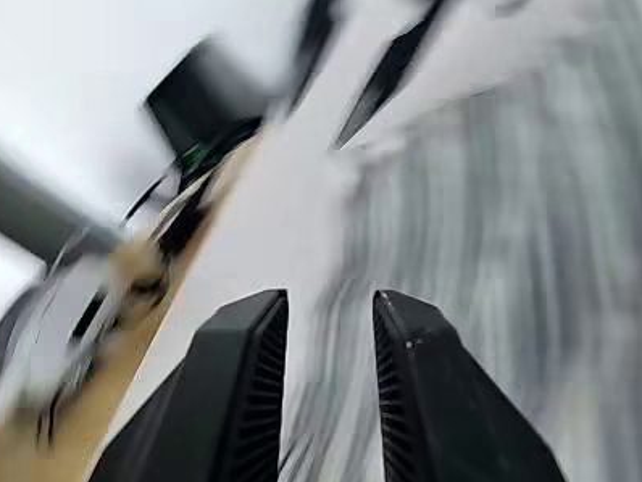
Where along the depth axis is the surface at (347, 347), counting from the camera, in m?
0.251 m.

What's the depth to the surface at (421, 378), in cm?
6.5 cm.

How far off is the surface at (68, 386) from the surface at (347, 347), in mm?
450 mm.

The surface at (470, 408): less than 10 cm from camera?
Yes.

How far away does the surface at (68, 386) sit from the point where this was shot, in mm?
564 mm.

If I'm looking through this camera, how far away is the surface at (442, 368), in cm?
6.6 cm.

